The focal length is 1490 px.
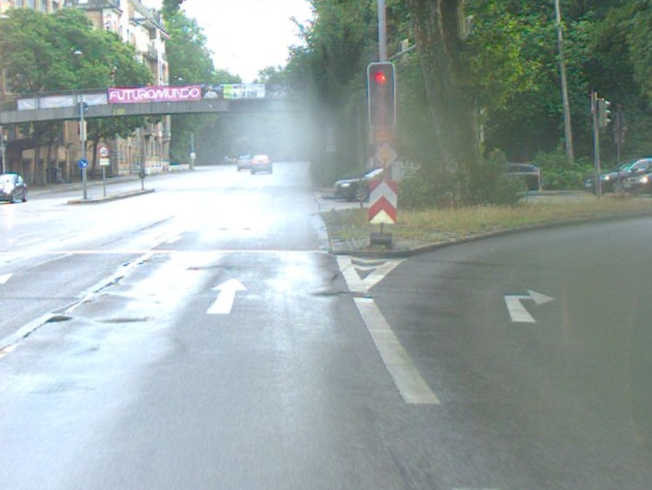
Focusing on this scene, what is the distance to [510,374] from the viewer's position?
38.6 ft

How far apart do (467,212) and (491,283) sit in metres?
15.2

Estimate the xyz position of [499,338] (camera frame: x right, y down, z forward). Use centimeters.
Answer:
(164, 84, 1434)

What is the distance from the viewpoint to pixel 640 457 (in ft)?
27.1

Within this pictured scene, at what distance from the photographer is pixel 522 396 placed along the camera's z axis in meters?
10.5

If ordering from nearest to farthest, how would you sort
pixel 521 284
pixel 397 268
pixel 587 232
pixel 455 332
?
pixel 455 332, pixel 521 284, pixel 397 268, pixel 587 232

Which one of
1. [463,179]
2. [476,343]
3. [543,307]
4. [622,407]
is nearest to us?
[622,407]

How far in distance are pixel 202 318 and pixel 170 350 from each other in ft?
10.5

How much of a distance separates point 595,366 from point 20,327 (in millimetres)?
5838

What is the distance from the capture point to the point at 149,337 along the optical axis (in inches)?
542

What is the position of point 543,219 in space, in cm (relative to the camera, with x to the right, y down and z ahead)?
(533, -63, 3723)

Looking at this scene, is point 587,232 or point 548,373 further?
point 587,232

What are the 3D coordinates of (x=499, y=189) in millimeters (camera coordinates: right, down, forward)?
(5104, -1568, 44443)

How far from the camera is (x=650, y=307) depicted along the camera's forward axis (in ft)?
60.9

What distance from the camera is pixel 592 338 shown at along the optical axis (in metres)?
14.3

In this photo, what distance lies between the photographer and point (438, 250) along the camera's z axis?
90.8 feet

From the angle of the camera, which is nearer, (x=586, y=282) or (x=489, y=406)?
(x=489, y=406)

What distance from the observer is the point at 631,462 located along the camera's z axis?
8083 millimetres

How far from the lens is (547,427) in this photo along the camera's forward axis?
30.2 ft

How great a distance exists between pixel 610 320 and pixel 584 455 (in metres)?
8.41

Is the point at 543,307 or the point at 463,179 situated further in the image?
the point at 463,179

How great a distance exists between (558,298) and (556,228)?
16426mm

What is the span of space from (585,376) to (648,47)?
13.7m
